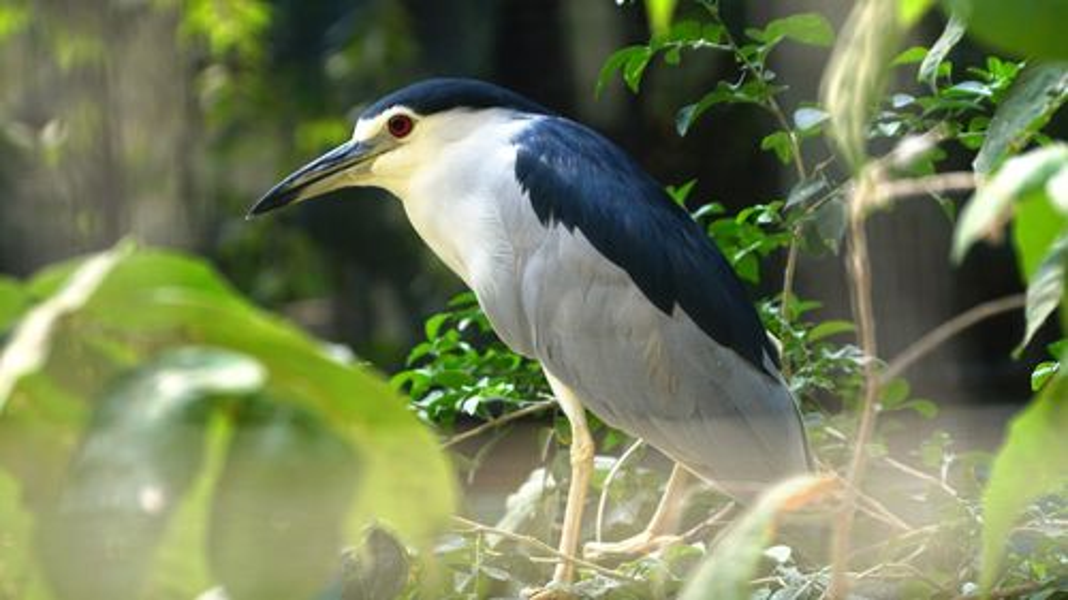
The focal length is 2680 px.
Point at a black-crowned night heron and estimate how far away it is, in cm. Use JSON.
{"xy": [582, 280], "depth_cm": 170.4}
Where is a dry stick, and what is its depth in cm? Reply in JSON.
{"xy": [541, 547], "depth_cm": 139.3}
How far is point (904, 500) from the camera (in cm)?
158.4
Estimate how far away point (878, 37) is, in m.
0.896
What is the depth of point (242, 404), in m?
0.863
